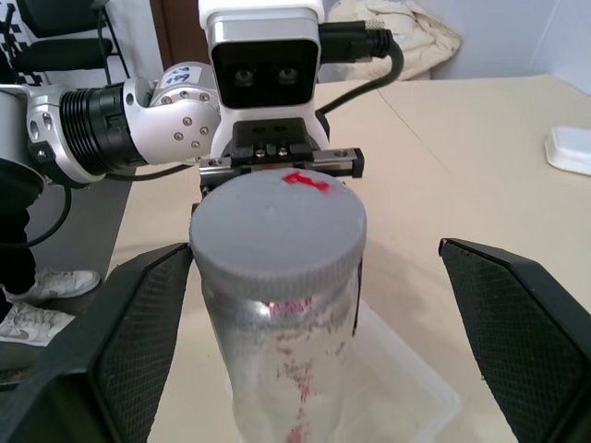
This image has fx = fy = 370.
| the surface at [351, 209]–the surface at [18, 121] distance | 23.8 cm |
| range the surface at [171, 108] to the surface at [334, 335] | 18.2 cm |
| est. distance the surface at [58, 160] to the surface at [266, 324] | 20.9 cm |
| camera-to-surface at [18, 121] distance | 23.3 cm |
